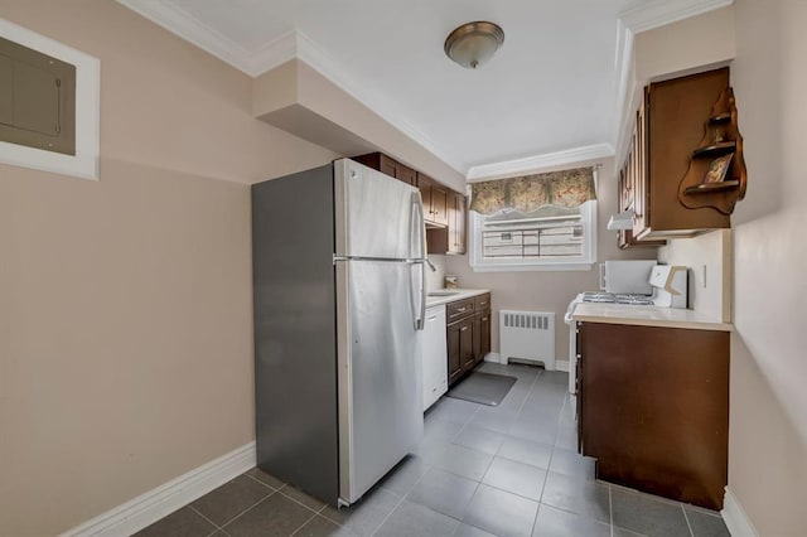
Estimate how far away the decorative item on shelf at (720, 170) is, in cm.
159.1
